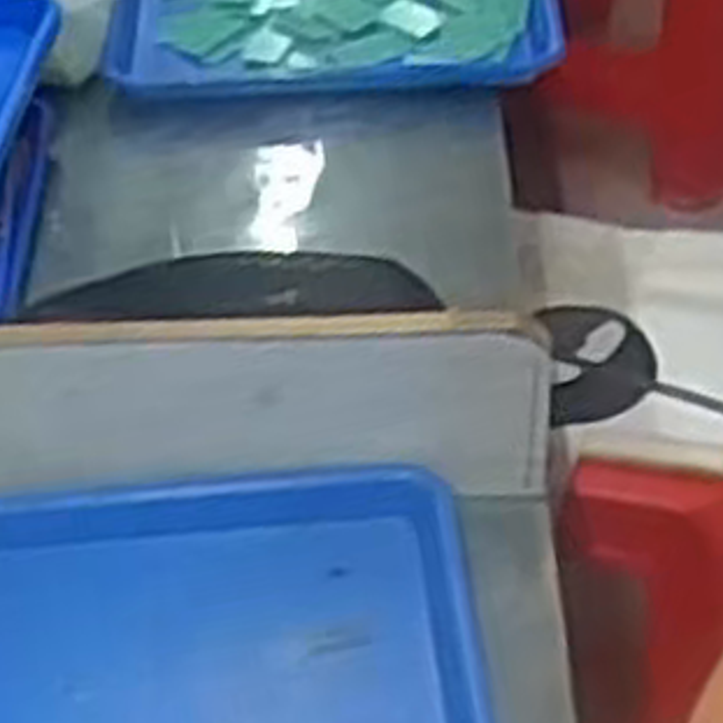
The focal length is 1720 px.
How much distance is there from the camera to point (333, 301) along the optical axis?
3.081 feet

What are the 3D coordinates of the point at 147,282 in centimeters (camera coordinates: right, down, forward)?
(-12.1, -4.5, 96.9)

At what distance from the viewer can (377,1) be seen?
1.384 meters

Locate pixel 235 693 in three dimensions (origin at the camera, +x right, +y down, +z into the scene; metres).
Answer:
(-0.064, 0.171, 0.875)

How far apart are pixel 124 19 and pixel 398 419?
0.466 meters

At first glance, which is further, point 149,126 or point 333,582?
point 149,126

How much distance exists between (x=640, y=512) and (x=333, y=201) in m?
0.362

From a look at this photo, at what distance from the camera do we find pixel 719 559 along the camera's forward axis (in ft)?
4.467

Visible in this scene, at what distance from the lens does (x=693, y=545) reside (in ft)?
4.458

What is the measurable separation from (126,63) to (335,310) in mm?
432

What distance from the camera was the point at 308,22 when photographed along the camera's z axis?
1.351 m

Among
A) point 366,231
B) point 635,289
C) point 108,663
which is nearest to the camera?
point 108,663

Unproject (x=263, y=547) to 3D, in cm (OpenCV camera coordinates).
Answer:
(-5.3, 10.2, 94.4)

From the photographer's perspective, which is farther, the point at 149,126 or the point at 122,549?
the point at 149,126

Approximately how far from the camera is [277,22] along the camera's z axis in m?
1.353

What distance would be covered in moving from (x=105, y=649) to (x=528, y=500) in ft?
0.815

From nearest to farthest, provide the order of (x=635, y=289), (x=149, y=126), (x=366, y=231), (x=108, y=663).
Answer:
(x=108, y=663) → (x=366, y=231) → (x=149, y=126) → (x=635, y=289)

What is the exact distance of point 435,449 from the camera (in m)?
0.961

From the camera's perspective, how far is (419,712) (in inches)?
33.94

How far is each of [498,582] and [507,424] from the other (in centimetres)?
8.6

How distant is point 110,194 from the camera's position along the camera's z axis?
128.7 centimetres

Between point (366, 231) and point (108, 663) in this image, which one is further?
point (366, 231)

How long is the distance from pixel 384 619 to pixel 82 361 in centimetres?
21.2
